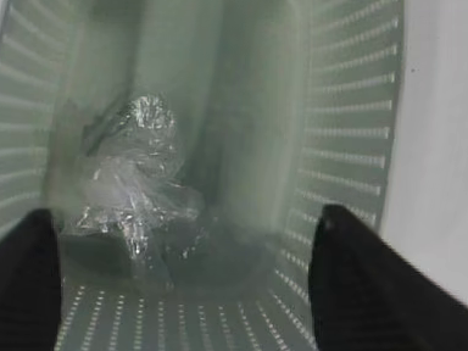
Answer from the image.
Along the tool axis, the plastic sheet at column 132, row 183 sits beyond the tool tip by 13.5 cm.
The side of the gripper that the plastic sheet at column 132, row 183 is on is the left.
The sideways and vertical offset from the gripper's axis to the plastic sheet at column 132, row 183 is 2.1 cm left and 7.6 cm down.
